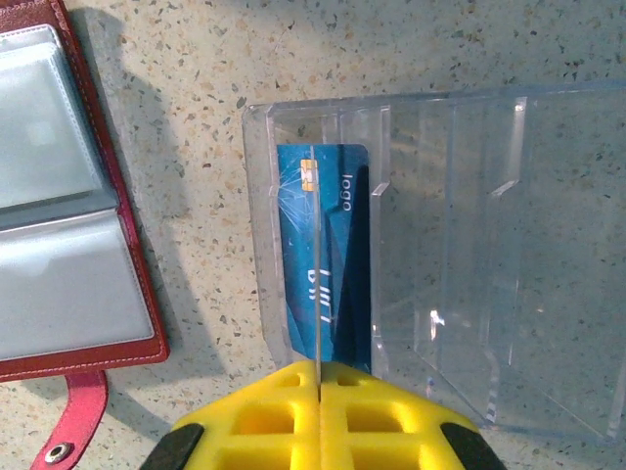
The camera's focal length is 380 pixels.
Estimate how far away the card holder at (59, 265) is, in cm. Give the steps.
Actual span ≈ 16.9 cm
Opposite edges: (84, 57), (84, 450)
Apparent span = 450 − 57 = 393 px
Distance from the camera = focal length × actual span / apparent span = 380 × 16.9 / 393 = 16.3 cm
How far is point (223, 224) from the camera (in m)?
0.168
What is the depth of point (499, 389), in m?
0.182
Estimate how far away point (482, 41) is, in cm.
14.1
